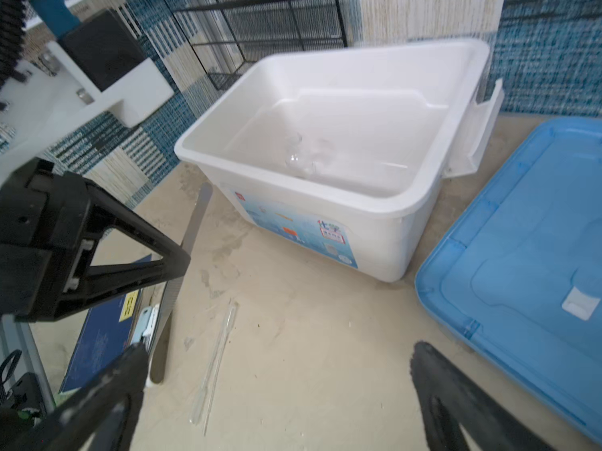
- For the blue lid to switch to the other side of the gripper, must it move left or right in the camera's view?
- left
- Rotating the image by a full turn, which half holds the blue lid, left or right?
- right
